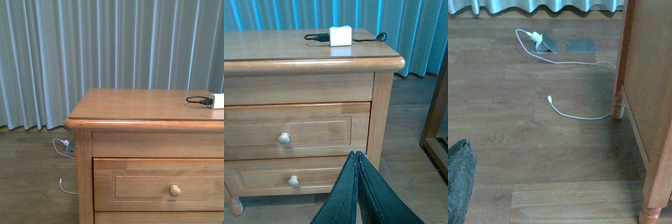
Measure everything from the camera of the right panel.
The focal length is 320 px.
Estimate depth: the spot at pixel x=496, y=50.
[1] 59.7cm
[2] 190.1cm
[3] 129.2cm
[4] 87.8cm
[3]
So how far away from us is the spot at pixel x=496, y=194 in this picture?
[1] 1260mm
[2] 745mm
[2]
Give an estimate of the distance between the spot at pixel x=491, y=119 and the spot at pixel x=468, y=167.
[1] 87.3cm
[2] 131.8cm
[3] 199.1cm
[1]
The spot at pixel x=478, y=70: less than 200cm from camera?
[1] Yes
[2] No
[1]
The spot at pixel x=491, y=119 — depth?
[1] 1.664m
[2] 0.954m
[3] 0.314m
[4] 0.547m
[2]
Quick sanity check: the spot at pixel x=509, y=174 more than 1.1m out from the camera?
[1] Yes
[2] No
[2]
